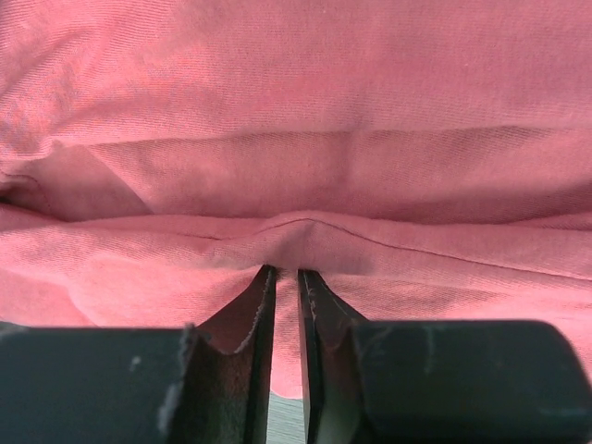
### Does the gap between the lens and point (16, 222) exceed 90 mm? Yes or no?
yes

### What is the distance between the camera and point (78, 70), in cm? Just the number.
11.0

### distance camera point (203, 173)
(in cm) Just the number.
12.3

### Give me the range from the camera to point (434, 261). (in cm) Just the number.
11.0

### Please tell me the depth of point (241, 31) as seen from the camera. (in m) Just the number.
0.094

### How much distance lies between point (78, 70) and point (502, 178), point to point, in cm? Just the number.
13.1

